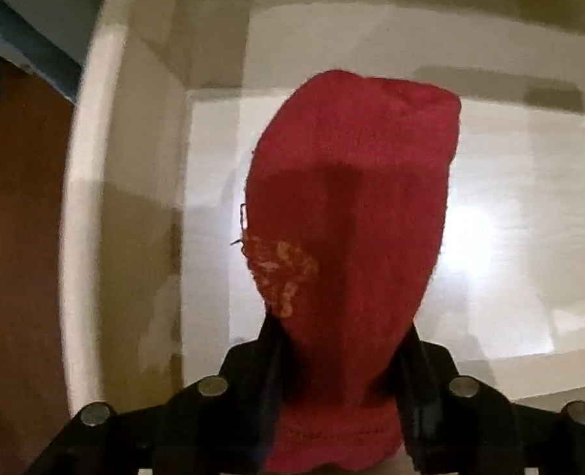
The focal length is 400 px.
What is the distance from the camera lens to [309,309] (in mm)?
88

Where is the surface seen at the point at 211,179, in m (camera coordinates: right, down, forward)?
(-0.039, -0.027, 0.187)

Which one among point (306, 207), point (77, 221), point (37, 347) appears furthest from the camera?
point (37, 347)

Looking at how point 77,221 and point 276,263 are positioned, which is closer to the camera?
point 276,263

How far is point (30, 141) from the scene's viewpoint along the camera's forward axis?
23.13 inches

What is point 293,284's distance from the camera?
0.286ft

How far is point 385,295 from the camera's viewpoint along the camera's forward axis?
0.271ft

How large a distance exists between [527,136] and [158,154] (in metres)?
0.182

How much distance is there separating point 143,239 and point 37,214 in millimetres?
565

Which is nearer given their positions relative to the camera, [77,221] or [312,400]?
[312,400]

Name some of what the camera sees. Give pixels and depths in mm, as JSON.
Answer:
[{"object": "open pale wooden drawer", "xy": [569, 172], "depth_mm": 172}, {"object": "red knit underwear", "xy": [350, 224], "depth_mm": 78}]

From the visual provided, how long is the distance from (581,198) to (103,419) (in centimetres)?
22.5

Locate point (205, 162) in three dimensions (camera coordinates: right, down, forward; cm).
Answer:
(-4.3, -3.6, 18.8)

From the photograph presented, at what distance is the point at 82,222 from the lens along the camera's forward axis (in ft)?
0.393

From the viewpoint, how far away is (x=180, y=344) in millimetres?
185

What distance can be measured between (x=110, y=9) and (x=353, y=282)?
5.20 inches

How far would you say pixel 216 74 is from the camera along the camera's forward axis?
0.622ft

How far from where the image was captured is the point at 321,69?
0.608ft
